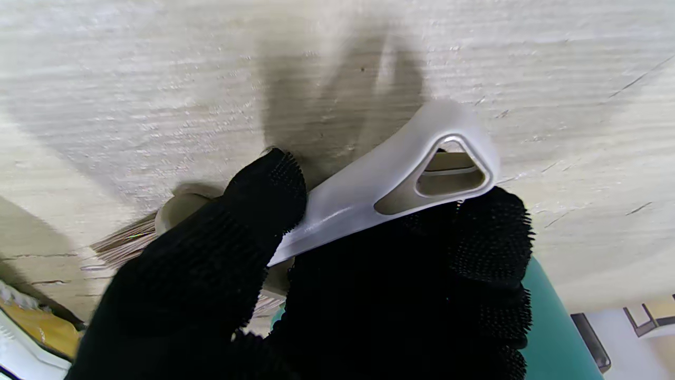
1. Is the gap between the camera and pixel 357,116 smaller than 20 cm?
Yep.
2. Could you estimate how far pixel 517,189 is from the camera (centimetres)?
13.7
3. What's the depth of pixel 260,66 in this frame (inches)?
2.9
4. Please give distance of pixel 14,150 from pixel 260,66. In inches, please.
3.3
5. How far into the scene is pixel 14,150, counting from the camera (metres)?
0.089
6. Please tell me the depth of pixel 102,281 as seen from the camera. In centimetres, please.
18.7
